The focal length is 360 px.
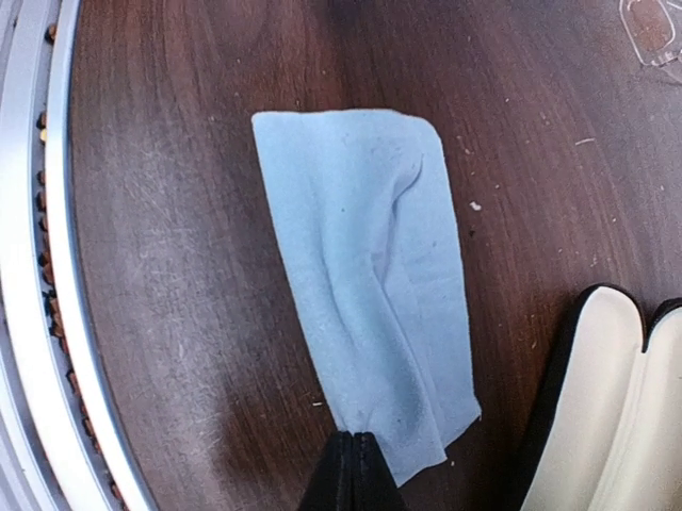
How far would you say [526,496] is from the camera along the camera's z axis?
10.9 cm

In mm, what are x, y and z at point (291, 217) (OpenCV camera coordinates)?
(-18, -12, 118)

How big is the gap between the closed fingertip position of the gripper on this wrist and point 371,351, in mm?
31

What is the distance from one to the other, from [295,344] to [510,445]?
0.105 meters

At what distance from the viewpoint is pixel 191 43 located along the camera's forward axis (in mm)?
125

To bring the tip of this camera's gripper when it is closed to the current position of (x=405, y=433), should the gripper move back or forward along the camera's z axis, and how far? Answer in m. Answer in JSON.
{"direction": "forward", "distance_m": 0.020}

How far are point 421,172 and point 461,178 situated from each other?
0.024 meters

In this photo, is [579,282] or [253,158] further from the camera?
[579,282]

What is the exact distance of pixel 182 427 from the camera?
0.360 feet

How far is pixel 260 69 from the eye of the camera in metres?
0.129

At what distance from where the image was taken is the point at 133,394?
4.23 inches

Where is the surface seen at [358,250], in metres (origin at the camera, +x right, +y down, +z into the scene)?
(0.004, -0.001, 0.114)

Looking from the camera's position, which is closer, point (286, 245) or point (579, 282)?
point (286, 245)

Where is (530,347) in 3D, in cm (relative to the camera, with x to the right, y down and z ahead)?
(7.9, 4.1, 13.9)

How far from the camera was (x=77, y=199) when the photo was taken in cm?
11.0

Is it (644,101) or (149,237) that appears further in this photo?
(644,101)

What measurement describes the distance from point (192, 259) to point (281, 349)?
4.4cm

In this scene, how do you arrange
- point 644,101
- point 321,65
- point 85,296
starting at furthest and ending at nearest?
point 644,101, point 321,65, point 85,296

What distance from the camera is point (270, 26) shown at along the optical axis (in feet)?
0.434

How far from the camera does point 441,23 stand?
15.0 centimetres

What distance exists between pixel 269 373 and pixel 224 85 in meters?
0.109

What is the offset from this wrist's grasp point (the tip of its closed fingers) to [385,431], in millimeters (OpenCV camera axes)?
(11, 4, 16)

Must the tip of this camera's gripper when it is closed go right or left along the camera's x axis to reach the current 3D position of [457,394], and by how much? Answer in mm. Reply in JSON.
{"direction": "right", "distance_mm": 40}

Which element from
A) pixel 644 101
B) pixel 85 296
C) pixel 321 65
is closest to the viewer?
pixel 85 296

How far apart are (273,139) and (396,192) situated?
0.160 ft

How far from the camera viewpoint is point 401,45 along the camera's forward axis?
14.3 centimetres

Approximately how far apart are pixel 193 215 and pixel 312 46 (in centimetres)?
8.5
